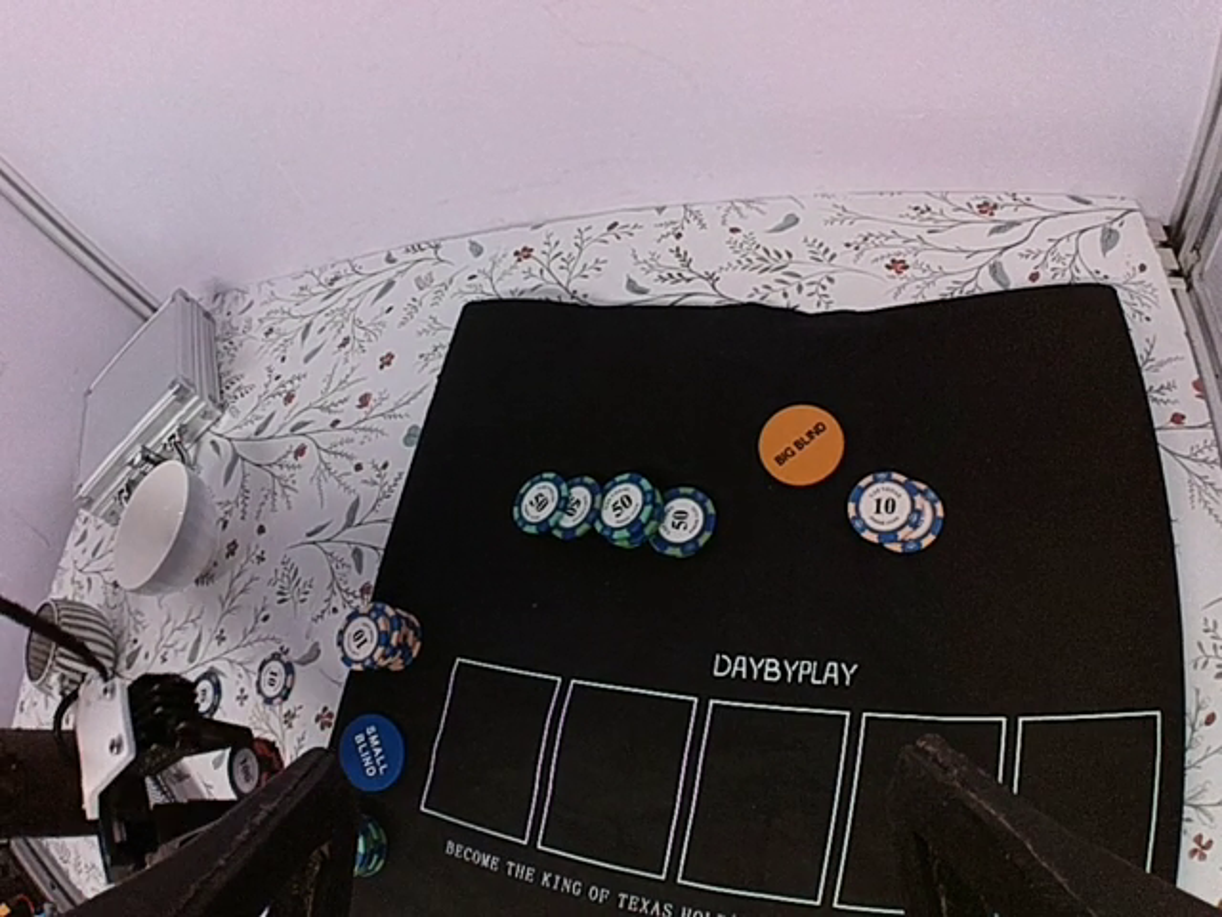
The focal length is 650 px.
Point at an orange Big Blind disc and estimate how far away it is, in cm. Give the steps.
Position in the image: (799, 438)
Endpoints: (758, 446), (842, 446)
Size in pixels = 842 - 758 = 84 px
Actual size ≈ 4.7 cm
Depth = focal length · actual size / size in pixels = 650 · 4.7 / 84 = 36.4 cm
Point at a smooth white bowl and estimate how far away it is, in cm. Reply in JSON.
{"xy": [184, 545], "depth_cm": 43.4}
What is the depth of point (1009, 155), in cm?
36.2
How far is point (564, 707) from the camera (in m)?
0.332
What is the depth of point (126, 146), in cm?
49.6
